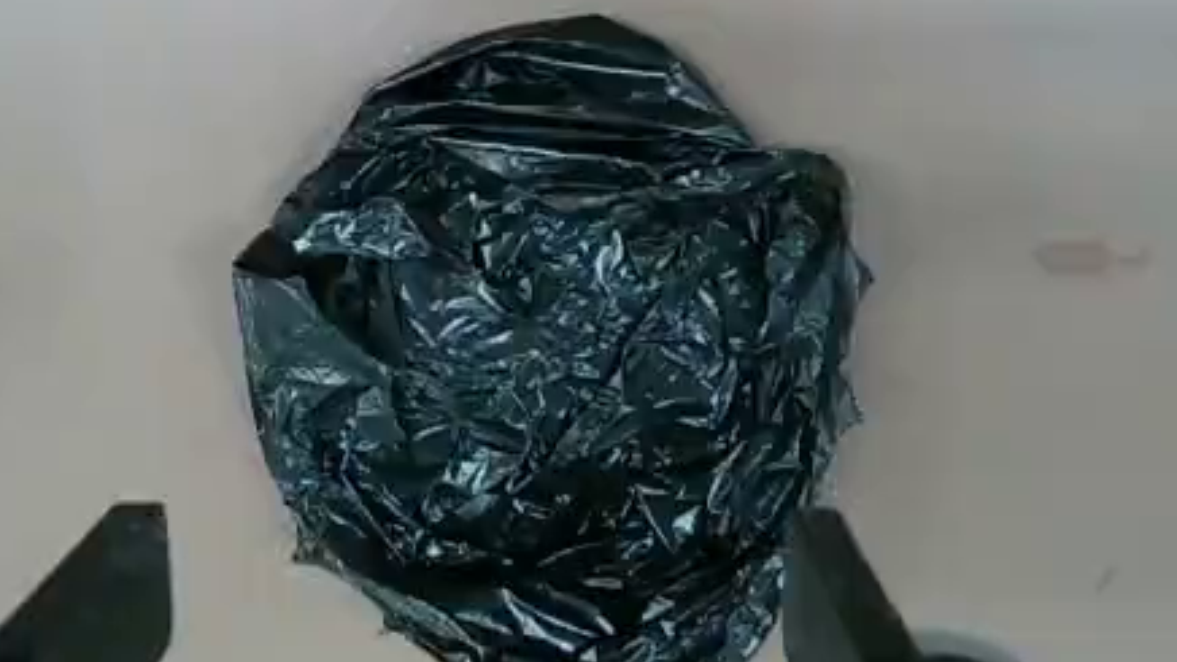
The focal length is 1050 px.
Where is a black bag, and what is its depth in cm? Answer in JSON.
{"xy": [549, 306], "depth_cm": 57.4}
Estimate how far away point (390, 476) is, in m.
0.610
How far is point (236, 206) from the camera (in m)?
0.581
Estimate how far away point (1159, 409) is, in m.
0.610
